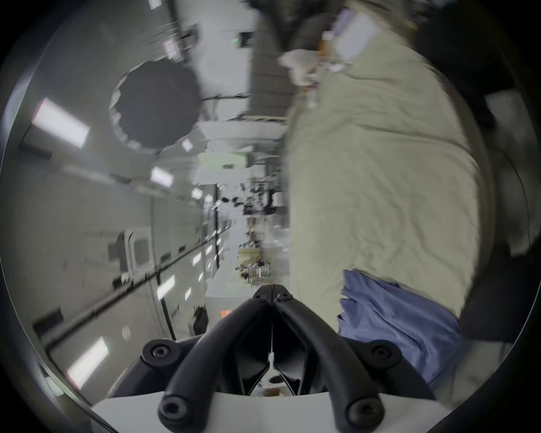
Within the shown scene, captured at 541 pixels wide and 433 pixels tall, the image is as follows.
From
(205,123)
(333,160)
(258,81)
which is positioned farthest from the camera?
(205,123)

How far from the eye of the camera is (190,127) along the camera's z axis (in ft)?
3.838

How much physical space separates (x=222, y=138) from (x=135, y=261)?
3.335 metres

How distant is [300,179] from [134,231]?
3472 millimetres

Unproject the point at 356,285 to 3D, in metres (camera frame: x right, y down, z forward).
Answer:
(0.256, 0.205, 0.405)

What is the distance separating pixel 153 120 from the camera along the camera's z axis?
89.4 centimetres

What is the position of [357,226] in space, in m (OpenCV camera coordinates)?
(0.258, 0.028, 0.434)

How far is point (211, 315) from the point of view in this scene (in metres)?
6.214

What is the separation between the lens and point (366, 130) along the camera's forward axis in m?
0.357

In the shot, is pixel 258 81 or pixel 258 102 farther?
pixel 258 102

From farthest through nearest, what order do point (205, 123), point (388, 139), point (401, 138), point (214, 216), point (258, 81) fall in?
point (214, 216)
point (205, 123)
point (258, 81)
point (388, 139)
point (401, 138)

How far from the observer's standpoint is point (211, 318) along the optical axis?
6.199 metres

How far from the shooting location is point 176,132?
3.591ft

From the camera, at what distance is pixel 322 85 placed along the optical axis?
21.72 inches

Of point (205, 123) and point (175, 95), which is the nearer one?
point (175, 95)

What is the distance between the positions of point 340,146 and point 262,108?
89.5 centimetres

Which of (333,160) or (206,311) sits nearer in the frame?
(333,160)

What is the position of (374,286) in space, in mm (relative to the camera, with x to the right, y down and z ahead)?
(266, 180, 331)

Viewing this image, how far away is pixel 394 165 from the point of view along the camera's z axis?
0.923 feet

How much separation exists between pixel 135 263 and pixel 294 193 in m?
3.467

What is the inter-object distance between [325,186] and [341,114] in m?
0.299

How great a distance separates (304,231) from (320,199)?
274 mm

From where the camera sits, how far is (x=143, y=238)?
2843 millimetres
